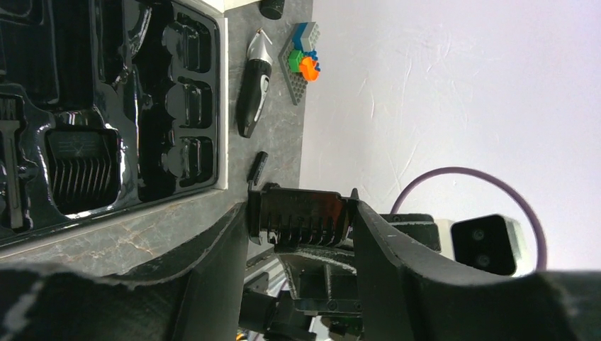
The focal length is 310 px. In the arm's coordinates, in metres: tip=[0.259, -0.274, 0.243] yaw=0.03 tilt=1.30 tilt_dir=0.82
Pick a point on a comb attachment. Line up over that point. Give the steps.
Comb attachment: pixel (300, 216)
Spot straight below the gripper: (301, 209)
Offset right in the image ≈ -0.009 m
Offset up in the image ≈ -0.001 m
Image right, in the arm's axes = (cos(yaw), sin(yaw)) = (cos(0.03), sin(0.03)) = (1.000, 0.030)
Image up, in the arm's axes = (-sin(yaw), cos(yaw)) = (-0.030, 1.000)
Move = offset right × image right + offset up × image up = -0.009 × (1.000, 0.030) + (-0.001) × (-0.030, 1.000) = (-0.009, -0.001) m
Target = tip + move = (0.259, -0.274) + (-0.009, -0.001) = (0.250, -0.275) m
Distance to move = √((-0.009)² + (-0.001)²) = 0.009 m
Lined up to begin with (within 0.02 m)? 0.009 < 0.02, so yes
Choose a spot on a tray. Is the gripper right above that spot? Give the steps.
Tray: pixel (144, 106)
Spot straight below the gripper: (301, 209)
Offset right in the image ≈ 0.095 m (measured parallel to the ground, though from here the point appears left of the landing spot)
Offset up in the image ≈ 0.064 m
Image right, in the arm's axes = (cos(yaw), sin(yaw)) = (cos(0.03), sin(0.03)) = (1.000, 0.030)
Image up, in the arm's axes = (-sin(yaw), cos(yaw)) = (-0.030, 1.000)
Move = offset right × image right + offset up × image up = 0.095 × (1.000, 0.030) + 0.064 × (-0.030, 1.000) = (0.093, 0.067) m
Target = tip + move = (0.259, -0.274) + (0.093, 0.067) = (0.352, -0.207) m
Distance to move = √(0.093² + 0.067²) = 0.115 m
Lined up (within 0.02 m)? 0.115 ≥ 0.02, so no
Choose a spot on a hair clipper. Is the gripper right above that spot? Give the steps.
Hair clipper: pixel (254, 88)
Spot straight below the gripper: (301, 209)
Offset right in the image ≈ 0.298 m (measured parallel to the ground, though from here the point appears left of the landing spot)
Offset up in the image ≈ 0.108 m
Image right, in the arm's axes = (cos(yaw), sin(yaw)) = (cos(0.03), sin(0.03)) = (1.000, 0.030)
Image up, in the arm's axes = (-sin(yaw), cos(yaw)) = (-0.030, 1.000)
Move = offset right × image right + offset up × image up = 0.298 × (1.000, 0.030) + 0.108 × (-0.030, 1.000) = (0.295, 0.117) m
Target = tip + move = (0.259, -0.274) + (0.295, 0.117) = (0.554, -0.157) m
Distance to move = √(0.295² + 0.117²) = 0.317 m
Lined up (within 0.02 m)? 0.317 ≥ 0.02, so no
